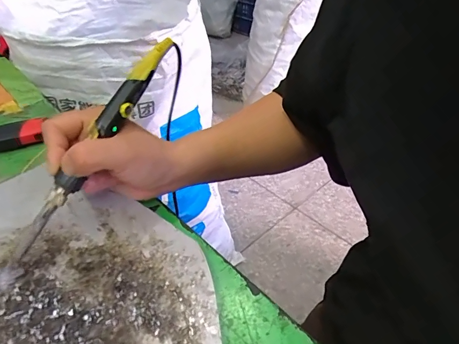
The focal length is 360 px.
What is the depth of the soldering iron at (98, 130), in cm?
27.1
